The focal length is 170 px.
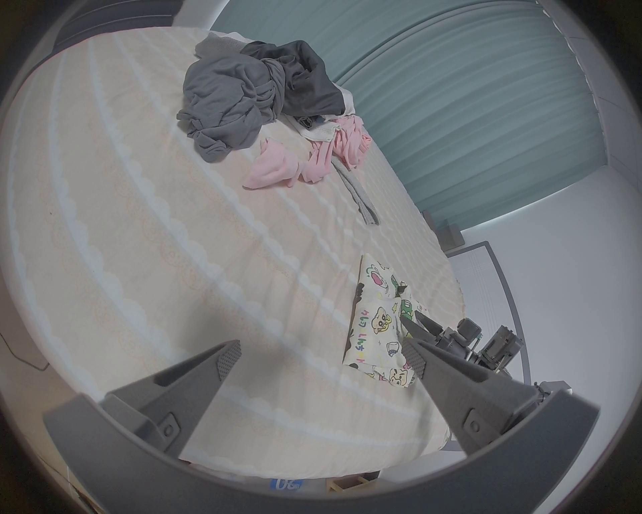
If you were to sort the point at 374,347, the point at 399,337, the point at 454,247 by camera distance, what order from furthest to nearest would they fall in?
the point at 454,247, the point at 399,337, the point at 374,347

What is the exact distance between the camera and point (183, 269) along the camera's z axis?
0.429ft

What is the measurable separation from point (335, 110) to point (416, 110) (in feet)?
3.94

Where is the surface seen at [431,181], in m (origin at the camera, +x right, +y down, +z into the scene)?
(0.969, -0.655, 1.274)

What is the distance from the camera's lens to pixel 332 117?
0.35 meters

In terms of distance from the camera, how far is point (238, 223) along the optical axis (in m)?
0.19

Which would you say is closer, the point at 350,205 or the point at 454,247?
the point at 350,205

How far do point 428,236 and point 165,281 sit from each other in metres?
1.26

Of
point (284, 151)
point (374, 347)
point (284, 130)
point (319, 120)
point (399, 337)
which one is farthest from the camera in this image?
point (319, 120)

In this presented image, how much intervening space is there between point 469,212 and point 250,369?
1.96m

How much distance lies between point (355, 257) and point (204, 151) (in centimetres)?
29.6

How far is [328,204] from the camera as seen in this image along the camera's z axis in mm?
327

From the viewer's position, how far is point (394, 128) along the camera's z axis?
110.4cm

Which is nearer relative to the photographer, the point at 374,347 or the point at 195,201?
the point at 195,201

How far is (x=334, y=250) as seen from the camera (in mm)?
293

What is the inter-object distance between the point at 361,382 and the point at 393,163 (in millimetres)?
1562

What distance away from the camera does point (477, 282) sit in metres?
1.01

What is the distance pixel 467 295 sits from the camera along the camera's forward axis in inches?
39.67

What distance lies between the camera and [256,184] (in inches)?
8.21

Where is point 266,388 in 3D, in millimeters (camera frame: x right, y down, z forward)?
(-54, 133, 145)

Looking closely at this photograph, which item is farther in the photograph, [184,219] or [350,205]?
[350,205]

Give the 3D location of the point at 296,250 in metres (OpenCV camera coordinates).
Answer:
(-0.033, -0.009, 0.235)

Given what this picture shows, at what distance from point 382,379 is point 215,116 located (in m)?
0.48
